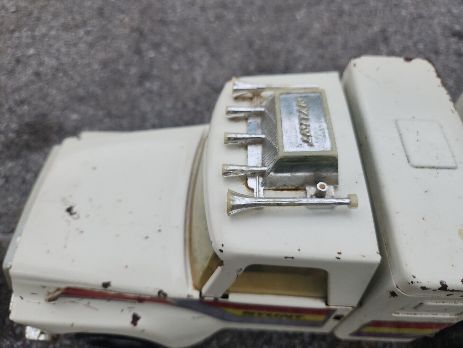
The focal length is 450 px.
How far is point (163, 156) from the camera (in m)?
0.317
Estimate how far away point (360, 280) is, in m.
0.238
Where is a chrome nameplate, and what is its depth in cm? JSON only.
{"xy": [304, 123], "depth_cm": 25.1}
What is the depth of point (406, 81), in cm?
29.1
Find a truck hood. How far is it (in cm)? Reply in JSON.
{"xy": [109, 214], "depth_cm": 28.4}
